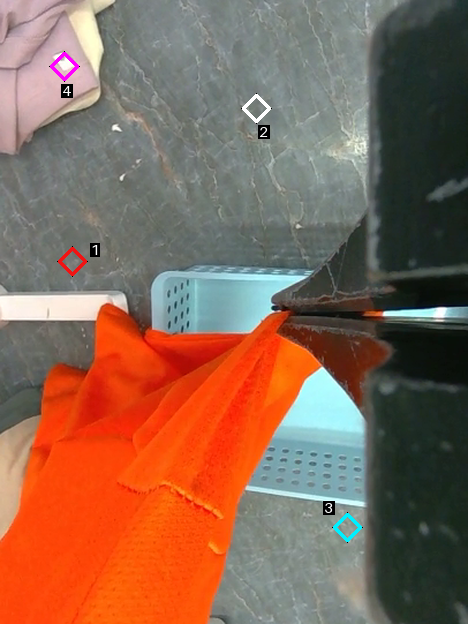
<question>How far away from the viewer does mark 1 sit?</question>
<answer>0.497 m</answer>
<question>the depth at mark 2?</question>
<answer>0.412 m</answer>
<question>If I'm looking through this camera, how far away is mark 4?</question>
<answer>0.397 m</answer>
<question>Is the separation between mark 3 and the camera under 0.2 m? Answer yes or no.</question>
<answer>no</answer>
